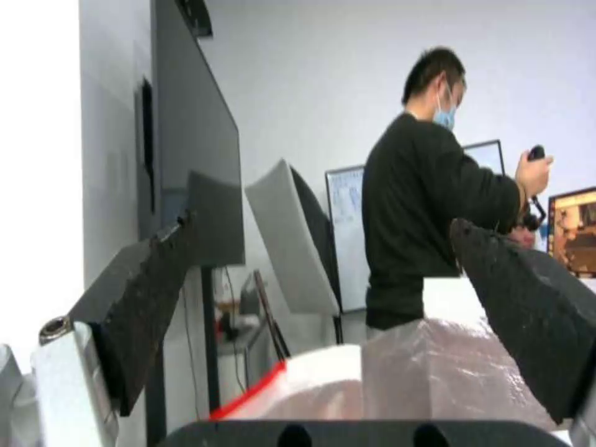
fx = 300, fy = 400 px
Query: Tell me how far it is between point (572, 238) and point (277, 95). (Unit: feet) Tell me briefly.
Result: Around 7.8 feet, point to point.
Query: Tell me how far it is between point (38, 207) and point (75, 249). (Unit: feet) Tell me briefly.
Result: Around 0.4 feet, point to point.
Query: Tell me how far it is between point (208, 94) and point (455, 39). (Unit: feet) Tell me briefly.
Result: Around 8.6 feet, point to point.
